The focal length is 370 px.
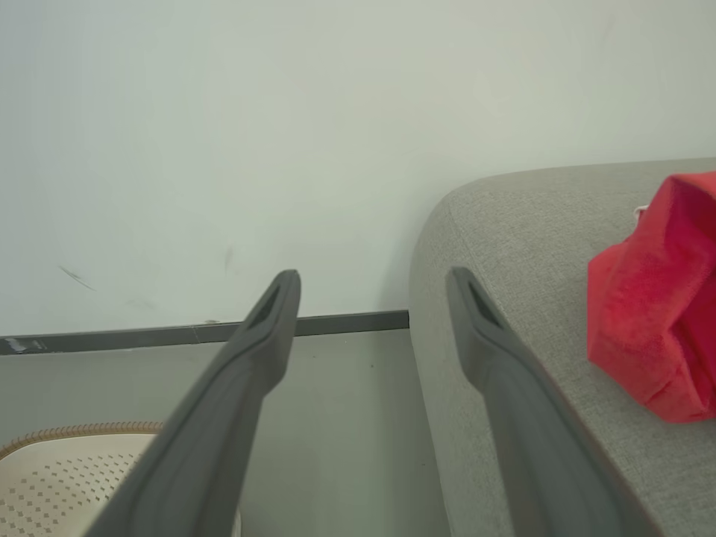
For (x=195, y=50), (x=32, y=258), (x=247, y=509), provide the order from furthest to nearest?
(x=32, y=258) > (x=247, y=509) > (x=195, y=50)

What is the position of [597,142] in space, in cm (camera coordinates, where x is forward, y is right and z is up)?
(47.2, 30.7, 16.2)

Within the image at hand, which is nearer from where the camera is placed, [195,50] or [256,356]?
[256,356]

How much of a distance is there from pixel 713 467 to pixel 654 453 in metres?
0.022

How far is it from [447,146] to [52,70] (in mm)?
469

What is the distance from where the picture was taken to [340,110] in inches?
17.24

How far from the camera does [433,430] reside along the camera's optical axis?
1.247 ft

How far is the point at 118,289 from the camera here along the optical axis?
60.6 cm

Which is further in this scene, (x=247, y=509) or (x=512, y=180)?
(x=247, y=509)

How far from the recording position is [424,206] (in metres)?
0.527

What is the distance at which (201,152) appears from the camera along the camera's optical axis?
1.524 ft

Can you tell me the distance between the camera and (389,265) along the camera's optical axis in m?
0.596

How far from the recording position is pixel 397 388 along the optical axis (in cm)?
60.7

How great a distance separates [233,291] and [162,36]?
370 mm

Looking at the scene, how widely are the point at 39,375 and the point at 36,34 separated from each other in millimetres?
572

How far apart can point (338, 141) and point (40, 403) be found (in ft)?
2.152

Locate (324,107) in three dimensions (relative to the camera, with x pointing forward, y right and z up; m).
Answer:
(0.435, -0.041, 0.191)

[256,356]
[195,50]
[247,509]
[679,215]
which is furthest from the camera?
[247,509]

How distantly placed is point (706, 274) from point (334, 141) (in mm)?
394

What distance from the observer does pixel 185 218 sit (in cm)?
52.5

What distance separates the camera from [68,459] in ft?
1.365

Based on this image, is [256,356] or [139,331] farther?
[139,331]

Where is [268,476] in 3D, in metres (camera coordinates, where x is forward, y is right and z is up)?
(0.502, -0.123, -0.285)
